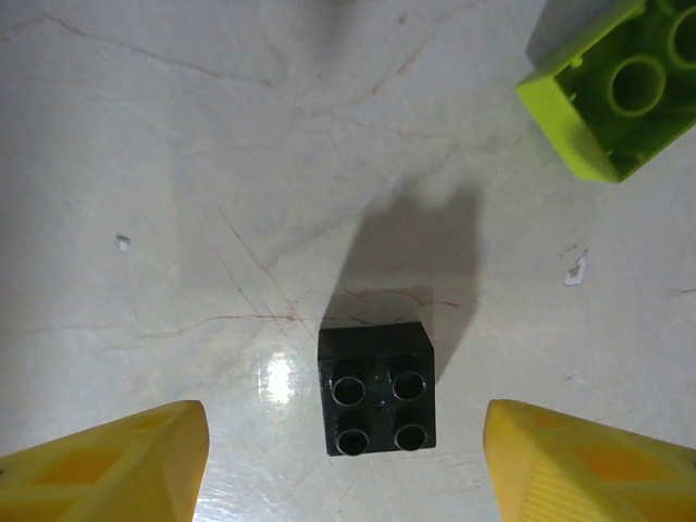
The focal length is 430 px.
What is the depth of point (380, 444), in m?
0.121
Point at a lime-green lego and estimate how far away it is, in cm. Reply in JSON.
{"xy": [612, 98], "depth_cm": 9.9}
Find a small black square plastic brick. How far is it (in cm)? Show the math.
Location: (375, 369)
Edges: (373, 327), (382, 450)
Apparent size = sqrt((382 - 373)^2 + (450 - 327)^2) = 123 px
Physical size ≈ 3.5 cm
Distance from the camera = focal length * physical size / apparent size = 430 * 3.5 / 123 = 12.2 cm
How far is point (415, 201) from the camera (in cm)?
12.4
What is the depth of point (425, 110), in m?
0.117
